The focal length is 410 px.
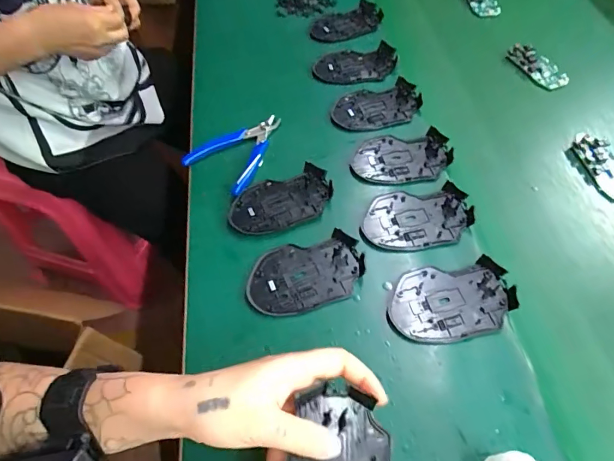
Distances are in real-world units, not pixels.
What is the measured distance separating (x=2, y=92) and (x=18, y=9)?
0.16m

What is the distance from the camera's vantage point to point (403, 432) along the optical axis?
1.094 feet

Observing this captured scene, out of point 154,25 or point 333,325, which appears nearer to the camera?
point 333,325

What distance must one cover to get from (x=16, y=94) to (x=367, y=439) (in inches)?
28.84

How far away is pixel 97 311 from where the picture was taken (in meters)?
0.83

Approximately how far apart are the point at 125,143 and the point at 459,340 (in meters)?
0.70

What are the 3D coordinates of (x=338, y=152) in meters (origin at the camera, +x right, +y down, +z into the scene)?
(0.039, -0.096, 0.506)

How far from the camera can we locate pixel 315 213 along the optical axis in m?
0.45

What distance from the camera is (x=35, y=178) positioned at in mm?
761

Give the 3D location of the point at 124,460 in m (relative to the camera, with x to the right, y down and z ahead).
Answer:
(-0.184, 0.232, 0.417)

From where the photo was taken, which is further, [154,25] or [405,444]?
[154,25]

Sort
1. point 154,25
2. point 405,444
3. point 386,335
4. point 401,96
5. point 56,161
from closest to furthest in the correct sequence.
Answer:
point 405,444
point 386,335
point 401,96
point 56,161
point 154,25

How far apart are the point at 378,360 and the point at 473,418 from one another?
8.7 cm

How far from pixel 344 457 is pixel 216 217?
0.883 ft

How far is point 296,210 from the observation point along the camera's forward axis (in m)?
0.45

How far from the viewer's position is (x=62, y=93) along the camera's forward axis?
0.69 m

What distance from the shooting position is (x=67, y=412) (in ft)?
0.98

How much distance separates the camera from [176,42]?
956mm

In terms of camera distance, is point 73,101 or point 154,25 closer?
point 73,101

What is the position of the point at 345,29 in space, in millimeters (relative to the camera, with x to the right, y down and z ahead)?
(60, -311, 640)

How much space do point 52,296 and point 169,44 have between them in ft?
2.04

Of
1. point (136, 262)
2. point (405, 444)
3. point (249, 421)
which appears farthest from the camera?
point (136, 262)

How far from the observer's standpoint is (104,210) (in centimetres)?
80.5
